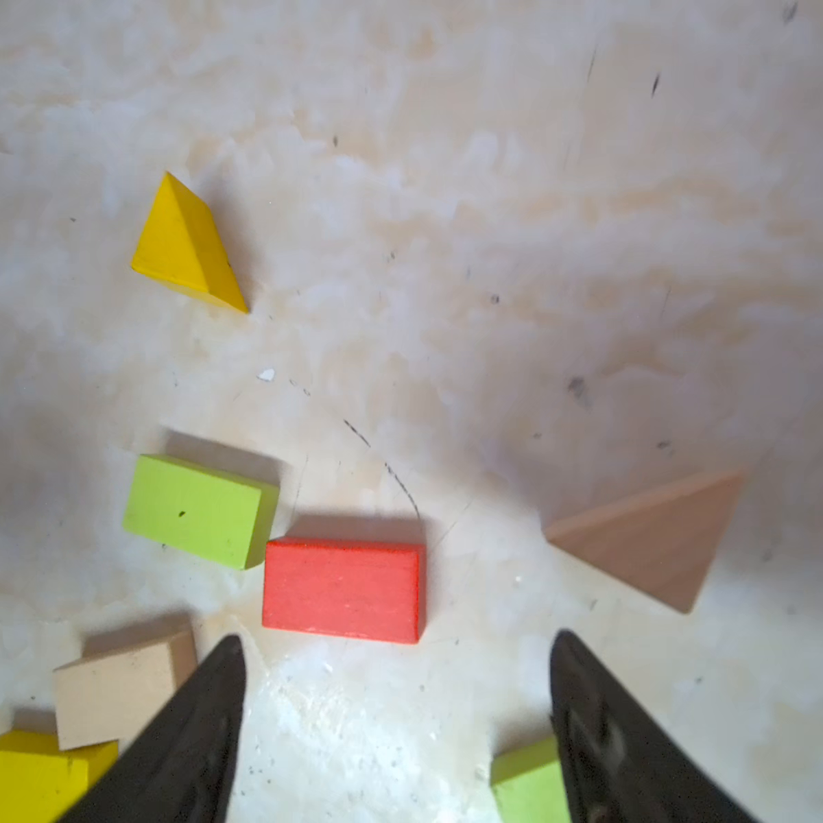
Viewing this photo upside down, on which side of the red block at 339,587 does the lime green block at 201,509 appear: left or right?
right
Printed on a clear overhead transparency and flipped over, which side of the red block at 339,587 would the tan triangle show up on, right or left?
left
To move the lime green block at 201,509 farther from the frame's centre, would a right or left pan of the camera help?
right
